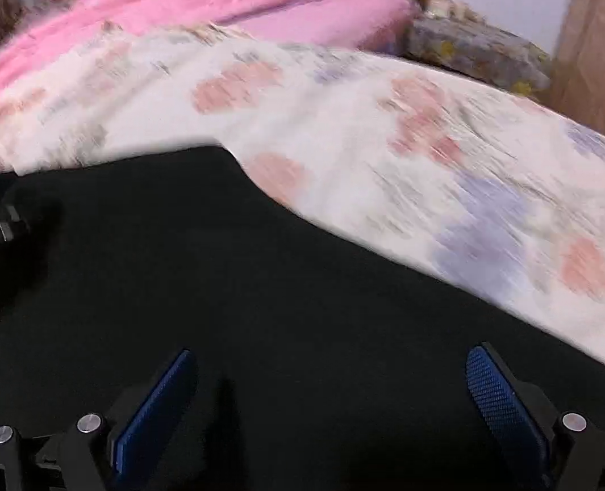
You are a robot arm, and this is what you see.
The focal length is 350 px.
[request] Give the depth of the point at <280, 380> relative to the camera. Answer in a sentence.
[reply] The estimated depth of the point at <280, 380> from the camera is 12.8 centimeters.
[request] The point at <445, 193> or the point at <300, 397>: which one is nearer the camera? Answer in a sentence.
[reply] When the point at <445, 193> and the point at <300, 397> are compared by distance to the camera, the closer is the point at <300, 397>.
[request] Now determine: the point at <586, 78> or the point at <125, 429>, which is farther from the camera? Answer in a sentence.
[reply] As for the point at <586, 78> and the point at <125, 429>, the farther away is the point at <586, 78>.
